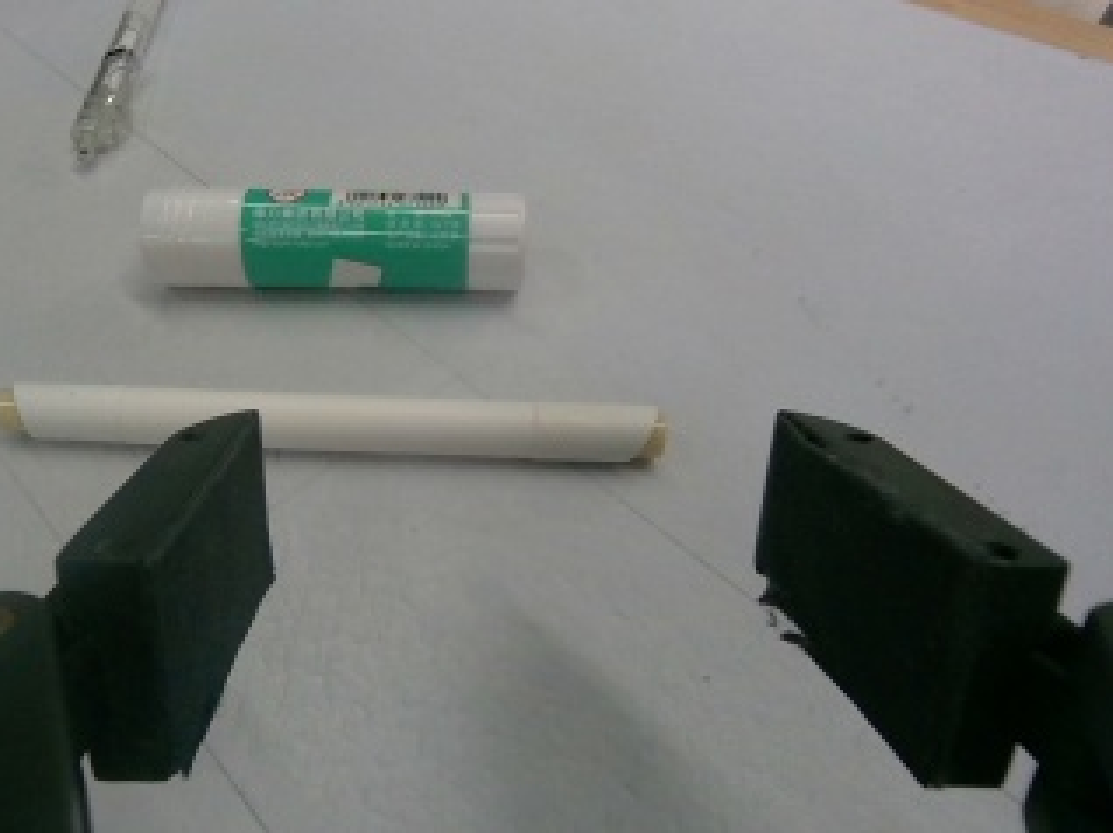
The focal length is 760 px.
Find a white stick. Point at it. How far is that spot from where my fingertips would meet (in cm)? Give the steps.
Where the fingertips would meet: at (506, 463), depth ≈ 11.2 cm
White stick: at (330, 421), depth ≈ 16.8 cm
Ahead = object depth - fingertip depth = 16.8 - 11.2 = 5.6 cm
Right of the fingertips ≈ -3.4 cm
Down from the fingertips ≈ -0.6 cm
Distance = √(ahead² + right² + down²) = √(5.6² + (-3.4)² + (-0.6)²) = 6.6 cm
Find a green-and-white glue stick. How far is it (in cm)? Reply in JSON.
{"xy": [334, 239], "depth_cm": 19.1}
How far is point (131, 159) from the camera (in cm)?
24.9
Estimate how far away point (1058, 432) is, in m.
0.180
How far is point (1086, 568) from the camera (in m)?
0.158
